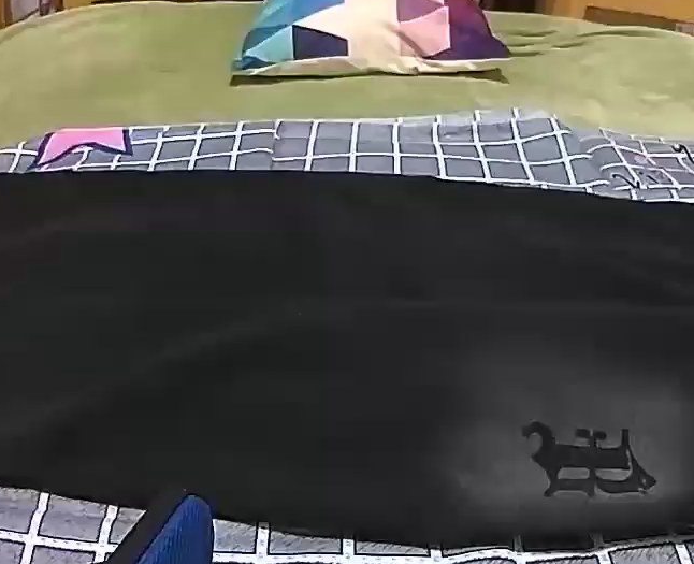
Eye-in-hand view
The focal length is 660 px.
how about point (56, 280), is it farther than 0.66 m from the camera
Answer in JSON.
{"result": false}

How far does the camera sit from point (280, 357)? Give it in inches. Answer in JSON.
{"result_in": 14.8}

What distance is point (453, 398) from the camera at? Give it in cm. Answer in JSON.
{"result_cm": 35.5}

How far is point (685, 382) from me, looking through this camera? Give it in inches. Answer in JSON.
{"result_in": 13.9}

